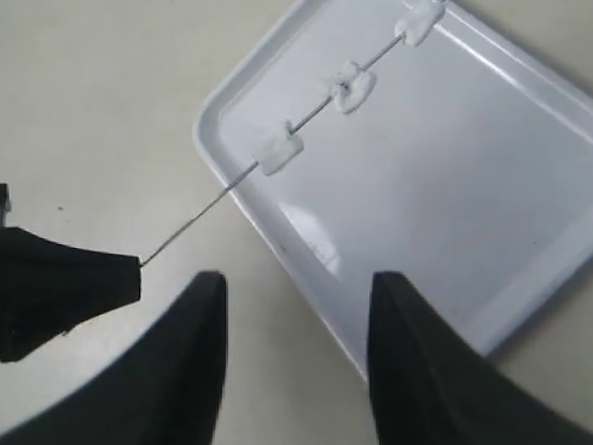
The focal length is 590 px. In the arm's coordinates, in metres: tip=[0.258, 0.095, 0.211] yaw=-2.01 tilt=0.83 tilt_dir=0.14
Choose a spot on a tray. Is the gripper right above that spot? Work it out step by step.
Tray: at (480, 175)
Spot straight below the gripper: (512, 338)
Offset right in the image ≈ -0.011 m
Offset up in the image ≈ 0.089 m
Image right, in the arm's axes = (cos(yaw), sin(yaw)) = (cos(-2.01), sin(-2.01)) = (-0.425, -0.905)
Image up, in the arm's axes = (-sin(yaw), cos(yaw)) = (0.905, -0.425)
Move = offset right · image right + offset up · image up = -0.011 · (-0.425, -0.905) + 0.089 · (0.905, -0.425) = (0.085, -0.028) m
Goal = tip + move = (0.258, 0.095) + (0.085, -0.028) = (0.343, 0.067) m
Distance to move = √(0.085² + (-0.028)²) = 0.089 m
Lined up (within 0.02 m)? 0.089 ≥ 0.02, so no
